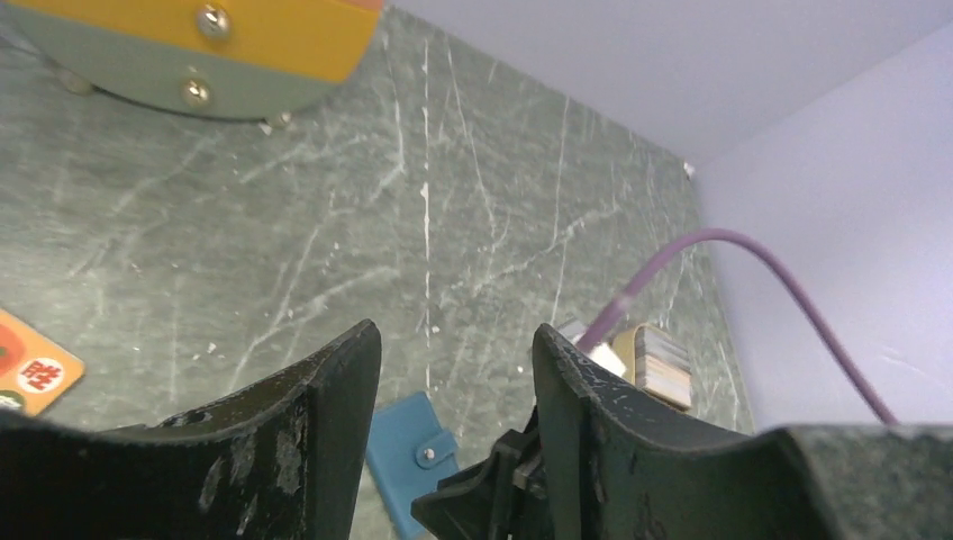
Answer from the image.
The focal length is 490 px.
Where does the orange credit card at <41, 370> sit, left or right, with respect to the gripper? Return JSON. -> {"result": "left"}
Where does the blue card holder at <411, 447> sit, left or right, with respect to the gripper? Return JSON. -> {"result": "left"}
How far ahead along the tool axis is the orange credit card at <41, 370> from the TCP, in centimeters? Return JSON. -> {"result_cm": 6.2}
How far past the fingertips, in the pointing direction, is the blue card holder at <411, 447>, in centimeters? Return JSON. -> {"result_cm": 7.3}
